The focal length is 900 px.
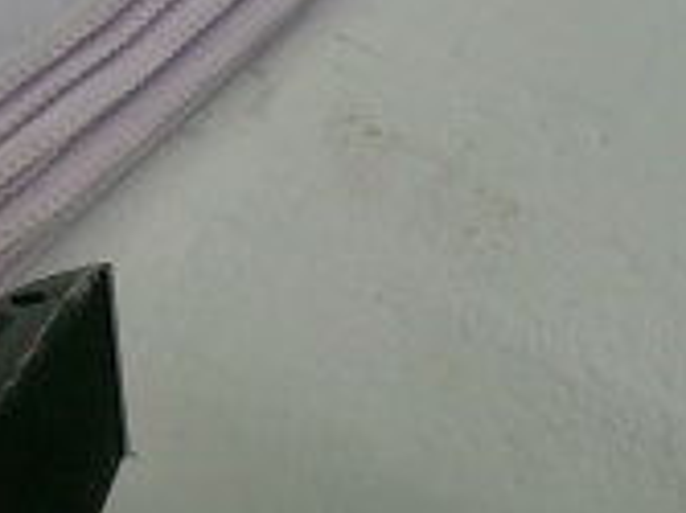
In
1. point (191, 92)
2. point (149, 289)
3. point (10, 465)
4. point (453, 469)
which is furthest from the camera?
point (191, 92)

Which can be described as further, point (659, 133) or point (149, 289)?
point (659, 133)

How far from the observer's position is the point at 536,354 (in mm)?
159

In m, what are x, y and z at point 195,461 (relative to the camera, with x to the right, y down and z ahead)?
(-0.025, 0.034, 0.147)

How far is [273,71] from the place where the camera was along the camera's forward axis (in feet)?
0.674

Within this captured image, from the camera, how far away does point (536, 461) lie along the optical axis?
0.147 metres

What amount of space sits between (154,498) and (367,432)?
0.037 meters

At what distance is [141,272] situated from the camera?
0.171m

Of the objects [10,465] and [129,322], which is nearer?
[10,465]

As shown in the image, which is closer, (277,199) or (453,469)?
(453,469)

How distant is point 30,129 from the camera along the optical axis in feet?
0.560

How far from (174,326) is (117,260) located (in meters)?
0.020

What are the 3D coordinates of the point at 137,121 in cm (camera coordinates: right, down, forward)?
(-4.3, -2.8, 18.6)

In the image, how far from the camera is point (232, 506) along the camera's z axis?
142 millimetres

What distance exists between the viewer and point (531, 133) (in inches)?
7.61

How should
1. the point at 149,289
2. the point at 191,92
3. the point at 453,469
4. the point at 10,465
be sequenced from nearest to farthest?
the point at 10,465, the point at 453,469, the point at 149,289, the point at 191,92

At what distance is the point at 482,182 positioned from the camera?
18.5cm

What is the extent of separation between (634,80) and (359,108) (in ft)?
0.207

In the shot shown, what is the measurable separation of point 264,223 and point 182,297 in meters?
0.023

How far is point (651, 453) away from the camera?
5.83 inches

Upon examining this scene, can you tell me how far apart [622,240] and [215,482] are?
91 mm

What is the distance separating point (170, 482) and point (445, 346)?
0.175ft

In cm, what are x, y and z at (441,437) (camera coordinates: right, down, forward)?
(1.6, 3.0, 15.0)
